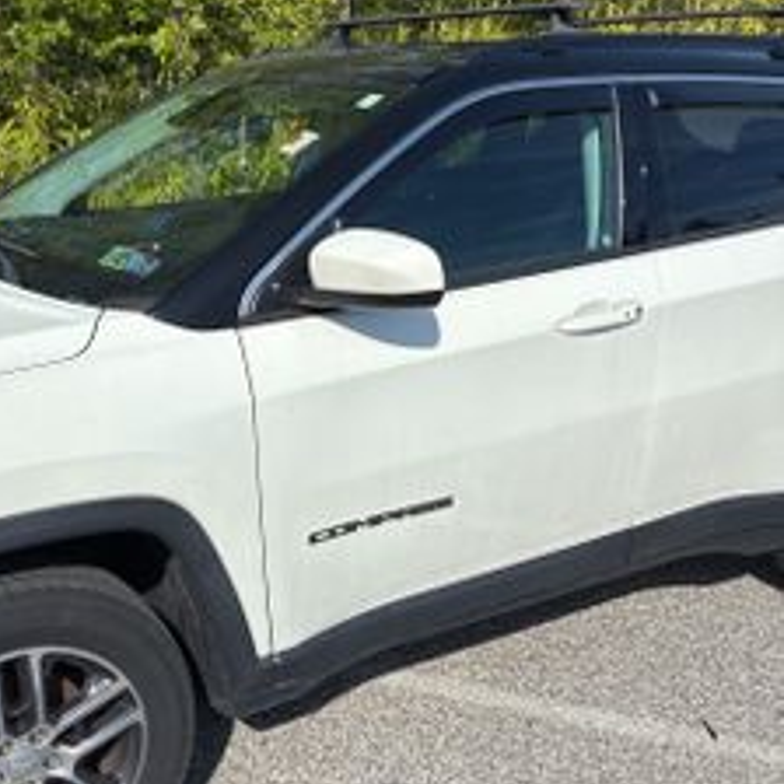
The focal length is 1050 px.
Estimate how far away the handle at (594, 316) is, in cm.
237.0
